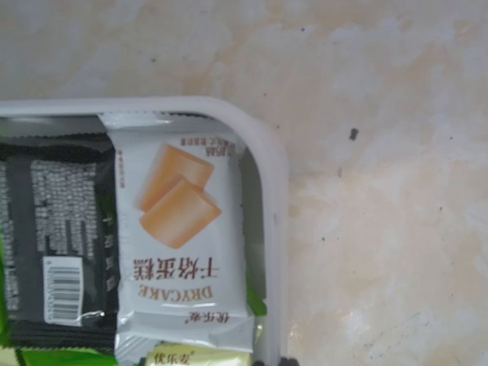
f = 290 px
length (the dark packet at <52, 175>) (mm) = 83
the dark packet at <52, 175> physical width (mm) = 46
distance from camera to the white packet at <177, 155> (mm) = 114
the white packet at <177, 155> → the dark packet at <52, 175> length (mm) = 51
